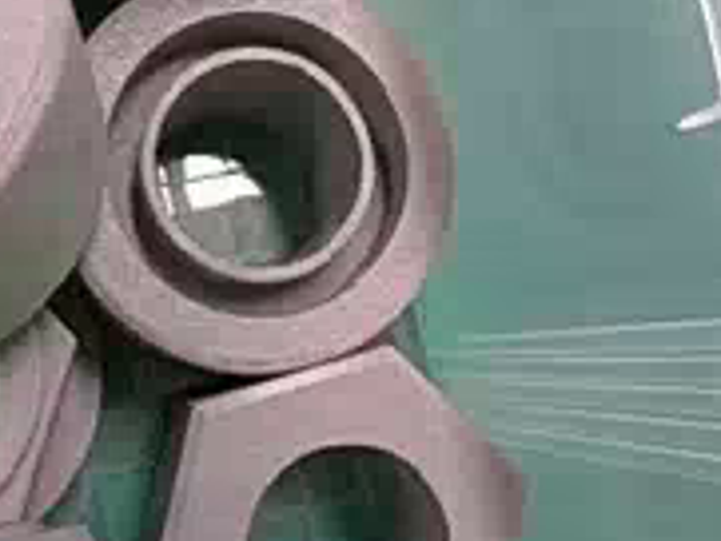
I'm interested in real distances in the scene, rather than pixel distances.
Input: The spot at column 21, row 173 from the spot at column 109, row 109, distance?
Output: 6.6 cm.
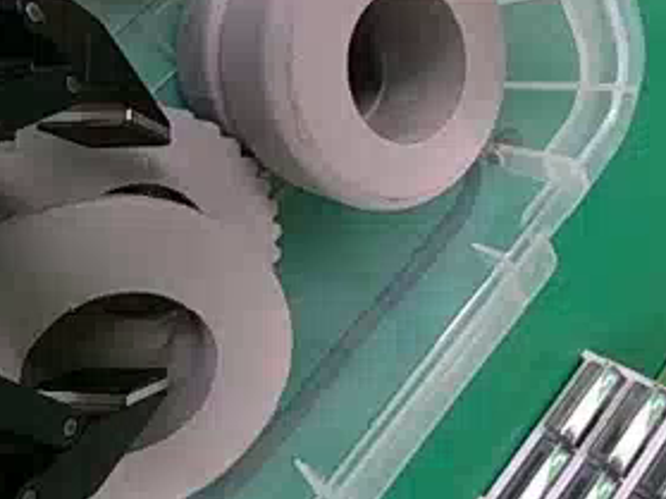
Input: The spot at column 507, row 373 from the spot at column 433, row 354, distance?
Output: 27.4 cm.
